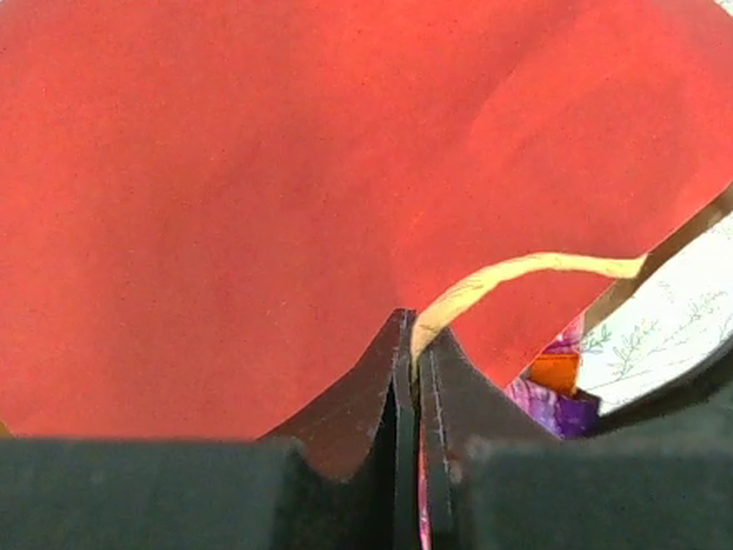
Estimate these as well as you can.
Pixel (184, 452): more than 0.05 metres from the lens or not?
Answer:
no
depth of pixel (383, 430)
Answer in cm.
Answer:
8.4 centimetres
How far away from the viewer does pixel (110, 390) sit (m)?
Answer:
0.238 metres
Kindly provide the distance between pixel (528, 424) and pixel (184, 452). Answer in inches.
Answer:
2.3 inches
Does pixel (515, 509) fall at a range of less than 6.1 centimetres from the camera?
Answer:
yes
